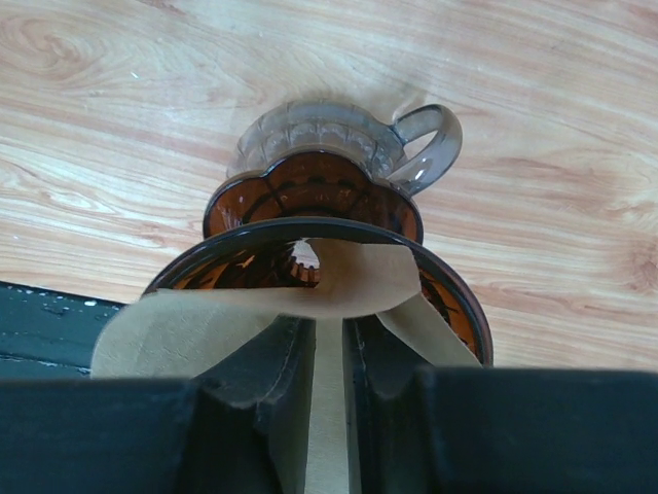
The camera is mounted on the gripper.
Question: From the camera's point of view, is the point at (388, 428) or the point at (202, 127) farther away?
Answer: the point at (202, 127)

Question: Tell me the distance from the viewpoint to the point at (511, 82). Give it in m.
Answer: 0.253 metres

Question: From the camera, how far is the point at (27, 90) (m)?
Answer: 0.248 metres

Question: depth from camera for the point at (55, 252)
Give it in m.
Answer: 0.298 metres

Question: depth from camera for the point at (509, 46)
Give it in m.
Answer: 0.244 metres

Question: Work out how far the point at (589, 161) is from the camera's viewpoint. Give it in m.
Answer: 0.276 metres

